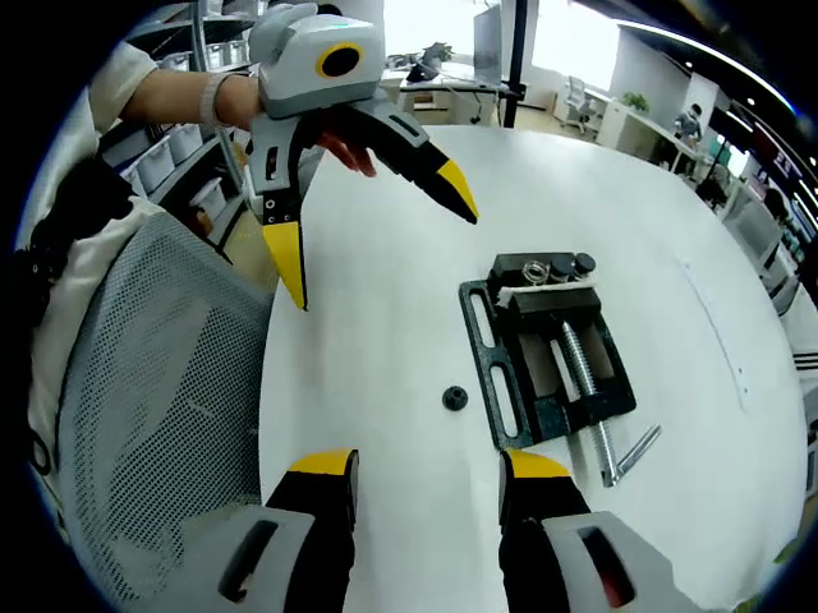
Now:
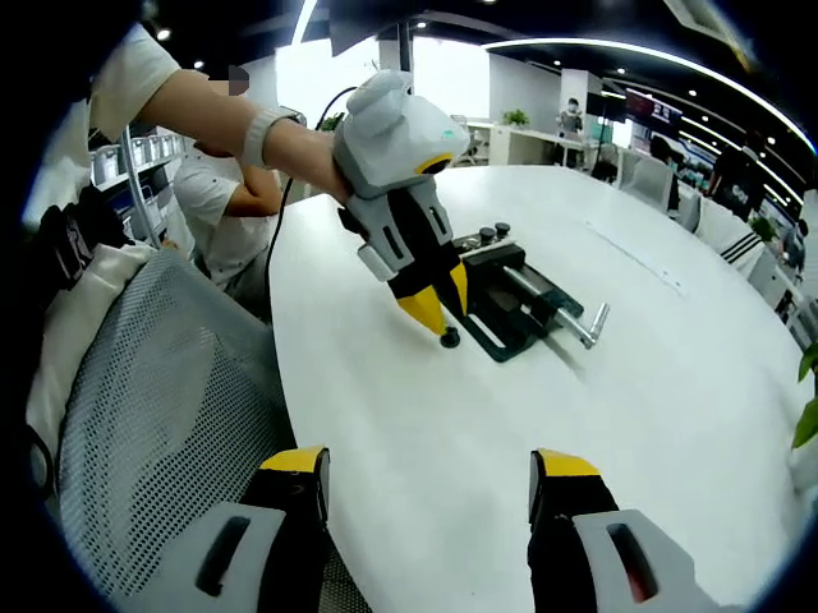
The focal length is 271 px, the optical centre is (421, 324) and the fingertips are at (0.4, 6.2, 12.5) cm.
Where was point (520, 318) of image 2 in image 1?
[547, 413]
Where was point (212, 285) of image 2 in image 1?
[205, 252]
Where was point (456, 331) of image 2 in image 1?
[464, 395]
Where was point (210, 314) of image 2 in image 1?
[199, 286]
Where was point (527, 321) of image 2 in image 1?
[553, 420]
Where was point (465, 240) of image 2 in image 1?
[529, 263]
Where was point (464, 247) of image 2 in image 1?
[523, 273]
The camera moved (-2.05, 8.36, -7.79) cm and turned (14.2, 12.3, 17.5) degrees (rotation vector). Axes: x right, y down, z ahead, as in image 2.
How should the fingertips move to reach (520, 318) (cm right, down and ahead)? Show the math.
In image 1: (547, 413)
Lens distortion: noticeable, but triangulation still works here
Corrected for the turn = (547, 413) rotated by (-14.2, -12.3, -17.5) degrees = (522, 447)
Disparity in y = 447 - 318 = 129 px
Pixels from centre = 447 - 324 = 123 px
Depth = (focal length * move down - pixels from centre * move ahead) / disparity = (271 * 8.36 - 123 * (-7.79)) / 129 = (2265.56 - (-958.17)) / 129 = 3223.73 / 129 = 25.0 cm
Right of the camera ≈ 9.5 cm
Down from the camera ≈ -0.6 cm
Offset = (right, down, depth) - fingertips = (9.5, -0.6, 25.0) - (0.4, 6.2, 12.5) = (9.1, -6.8, 12.5) cm
If I closed now, would that point be between the fingertips? no
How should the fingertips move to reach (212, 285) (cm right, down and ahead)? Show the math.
In image 1: (205, 252)
Lens distortion: too large to triangulate
Depth by eye ≈ 22.2 cm
Right of the camera ≈ -22.1 cm
Down from the camera ≈ -4.2 cm
Offset = (right, down, depth) - fingertips = (-22.1, -4.2, 22.2) - (0.4, 6.2, 12.5) = (-22.5, -10.4, 9.7) cm
If I closed now, would that point be between the fingertips? no
